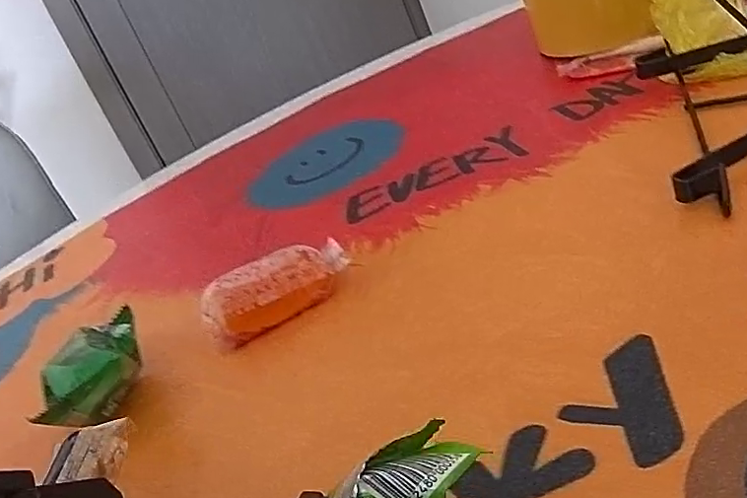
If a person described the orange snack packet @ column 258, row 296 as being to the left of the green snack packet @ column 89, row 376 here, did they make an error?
yes

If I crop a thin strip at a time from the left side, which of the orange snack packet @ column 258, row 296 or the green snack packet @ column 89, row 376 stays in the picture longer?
the orange snack packet

